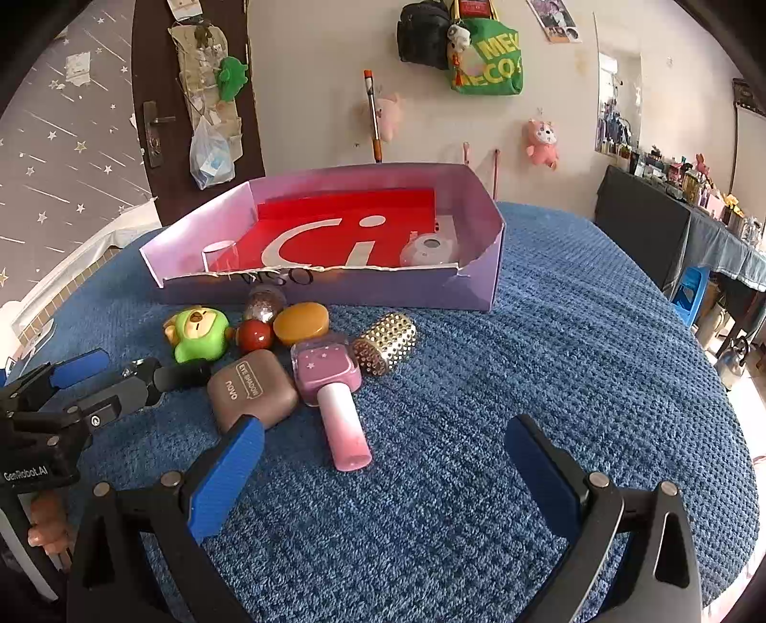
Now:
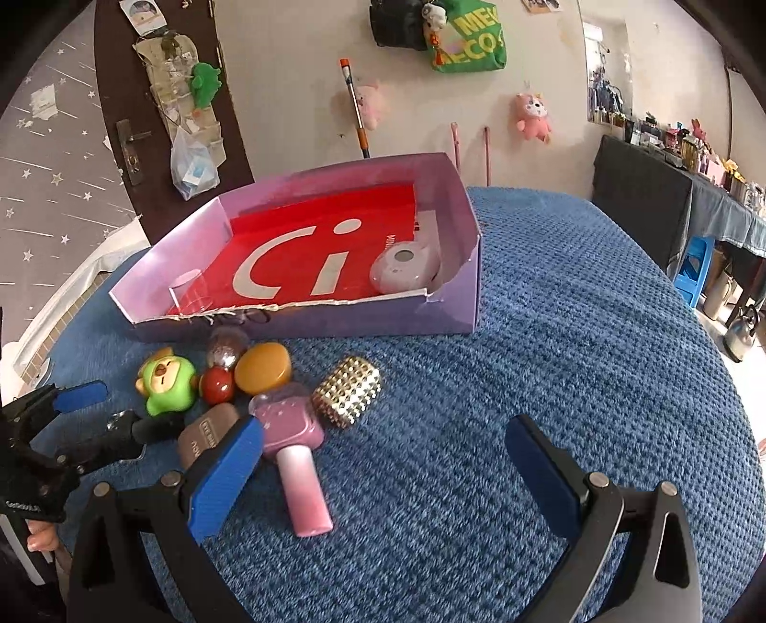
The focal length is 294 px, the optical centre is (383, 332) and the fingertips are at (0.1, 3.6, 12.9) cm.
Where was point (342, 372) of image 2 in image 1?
[384, 323]
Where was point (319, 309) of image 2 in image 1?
[362, 274]
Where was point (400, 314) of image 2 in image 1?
[431, 286]
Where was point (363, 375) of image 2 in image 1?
[403, 328]
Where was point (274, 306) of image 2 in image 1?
[319, 267]
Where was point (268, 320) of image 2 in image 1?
[311, 281]
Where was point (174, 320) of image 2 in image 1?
[211, 277]
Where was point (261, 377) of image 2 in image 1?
[303, 328]
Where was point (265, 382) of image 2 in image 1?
[306, 332]
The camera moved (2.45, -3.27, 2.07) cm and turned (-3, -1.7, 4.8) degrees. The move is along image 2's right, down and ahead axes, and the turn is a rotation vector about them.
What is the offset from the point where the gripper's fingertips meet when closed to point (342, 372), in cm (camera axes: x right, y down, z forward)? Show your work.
In image 1: (384, 323)
Lens distortion: small
Corrected for the turn = (384, 323) rotated by (3, 1.7, -4.8) degrees = (391, 307)
Disparity in y = 307 - 372 = -65 px
Pixels from centre = 307 - 332 = -25 px
Depth = (focal length * move down - pixels from centre * move ahead) / disparity = (294 * (-3.27) - (-25) * 2.07) / (-65) = (-961.38 - (-51.75)) / (-65) = -909.63 / (-65) = 14.0 cm
Right of the camera = (x - centre x) * depth / focal length = (342 - 383) * 14.0 / 294 = -2.0 cm
Down from the camera = (y - centre y) * depth / focal length = (372 - 332) * 14.0 / 294 = 1.9 cm
From the fingertips = (right, down, depth) - fingertips = (-2.0, 1.9, 14.0) - (0.1, 3.6, 12.9) = (-2.1, -1.7, 1.1) cm
Between the fingers? maybe
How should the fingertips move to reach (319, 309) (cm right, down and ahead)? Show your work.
In image 1: (362, 274)
Lens distortion: small
Corrected for the turn = (362, 274) rotated by (3, 1.7, -4.8) degrees = (365, 260)
Disparity in y = 260 - 309 = -49 px
Pixels from centre = 260 - 332 = -72 px
Depth = (focal length * move down - pixels from centre * move ahead) / disparity = (294 * (-3.27) - (-72) * 2.07) / (-49) = (-961.38 - (-149.04)) / (-49) = -812.34 / (-49) = 16.6 cm
Right of the camera = (x - centre x) * depth / focal length = (319 - 383) * 16.6 / 294 = -3.6 cm
Down from the camera = (y - centre y) * depth / focal length = (309 - 332) * 16.6 / 294 = -1.3 cm
From the fingertips = (right, down, depth) - fingertips = (-3.6, -1.3, 16.6) - (0.1, 3.6, 12.9) = (-3.7, -4.9, 3.7) cm
Between the fingers? no
